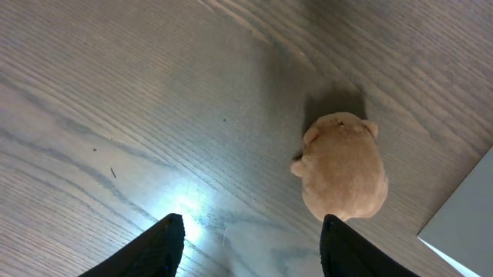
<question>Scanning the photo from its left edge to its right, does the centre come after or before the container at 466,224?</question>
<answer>before</answer>
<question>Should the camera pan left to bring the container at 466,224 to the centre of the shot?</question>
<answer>no</answer>
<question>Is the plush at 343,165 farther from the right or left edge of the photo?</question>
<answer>left</answer>
